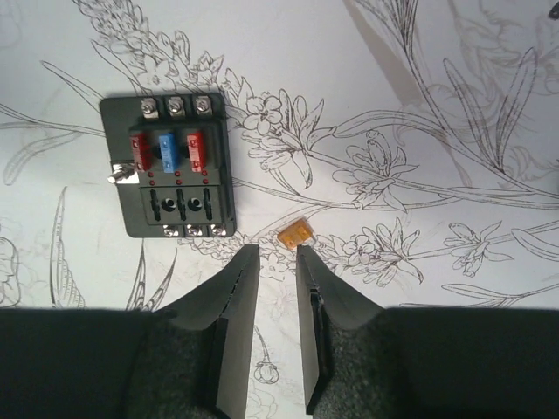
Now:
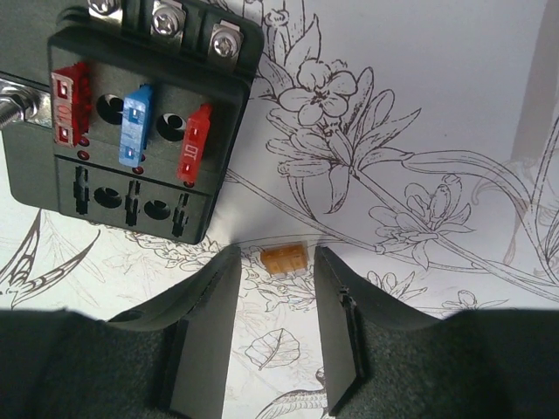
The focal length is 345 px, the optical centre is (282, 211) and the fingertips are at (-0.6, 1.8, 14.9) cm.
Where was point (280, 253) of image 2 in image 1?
[290, 230]
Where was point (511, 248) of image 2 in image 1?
[460, 170]
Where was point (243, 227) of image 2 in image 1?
[258, 217]
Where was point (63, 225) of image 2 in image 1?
[155, 250]
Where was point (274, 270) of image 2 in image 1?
[291, 245]
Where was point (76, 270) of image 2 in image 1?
[169, 286]
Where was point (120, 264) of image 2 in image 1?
[194, 273]
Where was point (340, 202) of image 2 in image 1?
[310, 177]
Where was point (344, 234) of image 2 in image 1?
[326, 200]
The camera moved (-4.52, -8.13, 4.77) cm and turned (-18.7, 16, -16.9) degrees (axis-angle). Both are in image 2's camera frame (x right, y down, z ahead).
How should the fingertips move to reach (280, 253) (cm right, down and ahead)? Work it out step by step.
In image 1: (290, 230)
Lens distortion: small
Corrected for the turn = (290, 230) rotated by (18.7, -16, 16.9) degrees = (202, 101)
Shift in y = 101 - 253 = -152 px
Pixels from centre = 101 - 211 = -110 px
Depth = (focal length × move down - pixels from centre × move ahead) / shift = (345 × (-8.13) - (-110) × 4.77) / (-152) = (-2804.85 - (-524.7)) / (-152) = -2280.15 / (-152) = 15.0 cm
Right of the camera = (x - centre x) × depth / focal length = (280 - 282) × 15.0 / 345 = -0.1 cm
Down from the camera = (y - centre y) × depth / focal length = (253 - 211) × 15.0 / 345 = 1.8 cm
Offset = (right, down, depth) - fingertips = (-0.1, 1.8, 15.0) - (-0.6, 1.8, 14.9) = (0.5, 0.0, 0.1) cm
Is that point where the fingertips would close? yes
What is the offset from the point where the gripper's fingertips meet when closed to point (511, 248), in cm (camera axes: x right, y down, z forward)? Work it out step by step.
In image 1: (460, 170)
Lens distortion: small
Corrected for the turn = (460, 170) rotated by (18.7, -16, 16.9) degrees = (379, 99)
Shift in y = 99 - 248 = -149 px
Pixels from centre = 99 - 211 = -112 px
Depth = (focal length × move down - pixels from centre × move ahead) / shift = (345 × (-8.13) - (-112) × 4.77) / (-149) = (-2804.85 - (-534.24)) / (-149) = -2270.61 / (-149) = 15.2 cm
Right of the camera = (x - centre x) × depth / focal length = (511 - 282) × 15.2 / 345 = 10.1 cm
Down from the camera = (y - centre y) × depth / focal length = (248 - 211) × 15.2 / 345 = 1.6 cm
Offset = (right, down, depth) - fingertips = (10.1, 1.6, 15.2) - (-0.6, 1.8, 14.9) = (10.7, -0.2, 0.3) cm
Is that point where the fingertips would close? no
